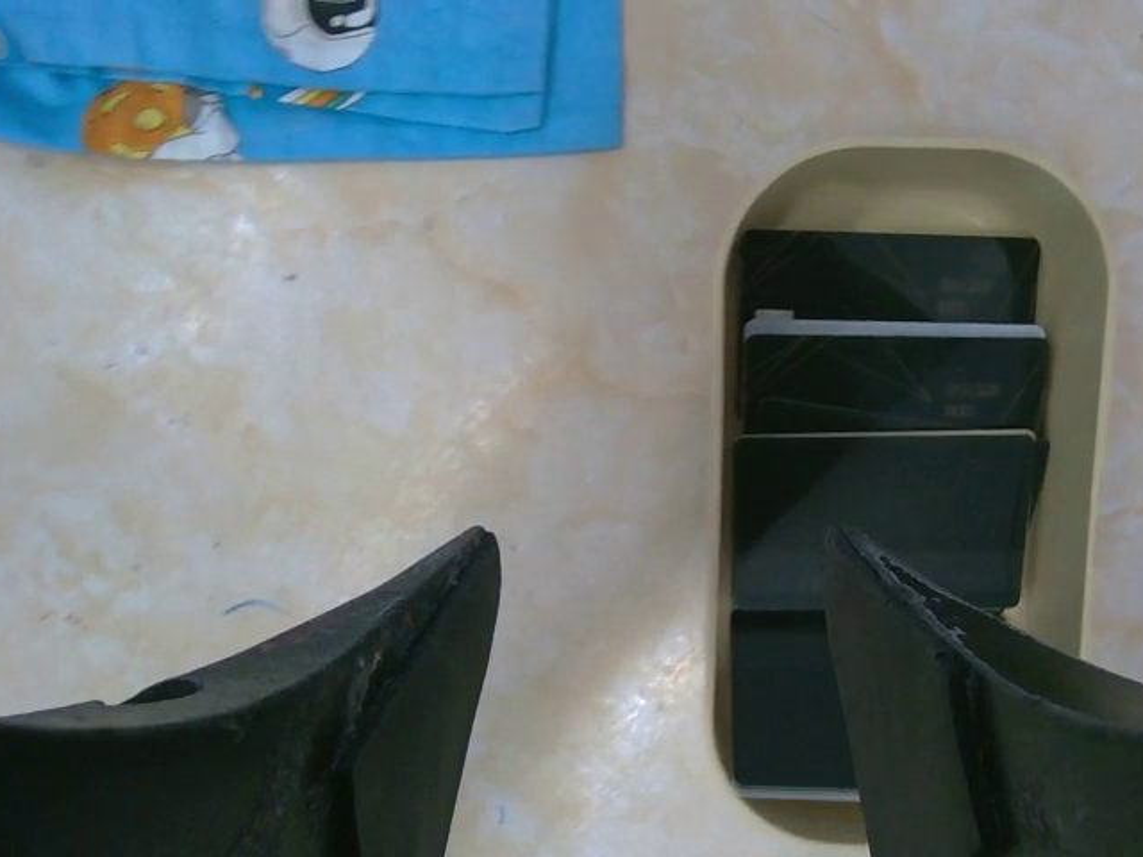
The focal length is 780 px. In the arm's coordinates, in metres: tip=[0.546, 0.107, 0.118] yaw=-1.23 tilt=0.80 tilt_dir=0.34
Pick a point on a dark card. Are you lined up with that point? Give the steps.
Dark card: at (824, 275)
Spot straight below the gripper: (666, 478)
Gap right in the image ≈ 0.045 m
Gap up in the image ≈ 0.061 m
Image right, in the arm's axes = (cos(yaw), sin(yaw)) = (cos(-1.23), sin(-1.23)) = (0.334, -0.942)
Image up, in the arm's axes = (-sin(yaw), cos(yaw)) = (0.942, 0.334)
Move = gap right × image right + gap up × image up = 0.045 × (0.334, -0.942) + 0.061 × (0.942, 0.334) = (0.072, -0.022) m
Target = tip + move = (0.546, 0.107) + (0.072, -0.022) = (0.618, 0.085) m
Length of the move = √(0.072² + (-0.022)²) = 0.075 m
Lined up (within 0.02 m)? 0.075 ≥ 0.02, so no
